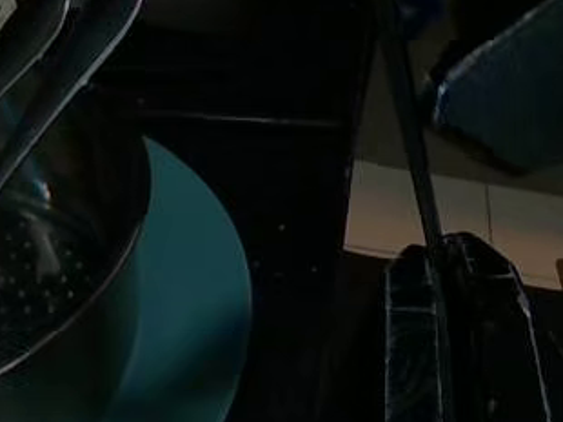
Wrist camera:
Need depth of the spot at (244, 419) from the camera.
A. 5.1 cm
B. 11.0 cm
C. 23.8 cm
C
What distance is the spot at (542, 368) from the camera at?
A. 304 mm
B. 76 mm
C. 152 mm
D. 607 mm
B
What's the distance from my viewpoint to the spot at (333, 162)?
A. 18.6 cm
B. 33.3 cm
B
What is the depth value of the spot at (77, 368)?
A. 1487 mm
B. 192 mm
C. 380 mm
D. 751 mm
B
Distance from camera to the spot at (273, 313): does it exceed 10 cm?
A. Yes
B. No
A
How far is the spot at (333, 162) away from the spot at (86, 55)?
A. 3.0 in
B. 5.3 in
B
